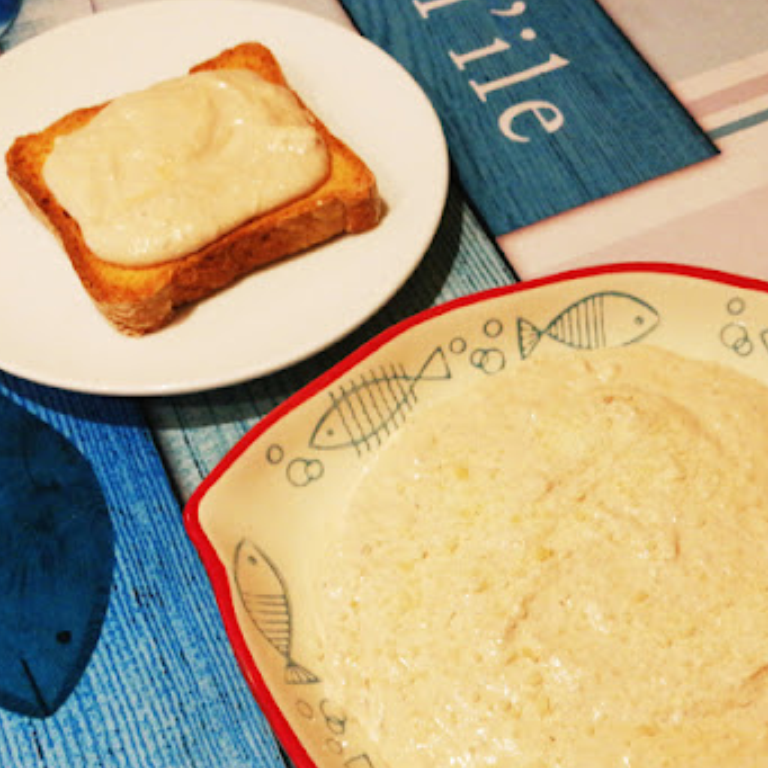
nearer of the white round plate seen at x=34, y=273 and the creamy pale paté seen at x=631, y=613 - the creamy pale paté
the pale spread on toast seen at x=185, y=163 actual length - 72 millimeters
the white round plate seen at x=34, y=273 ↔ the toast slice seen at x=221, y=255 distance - 56 millimeters
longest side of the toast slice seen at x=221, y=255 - 87 millimeters
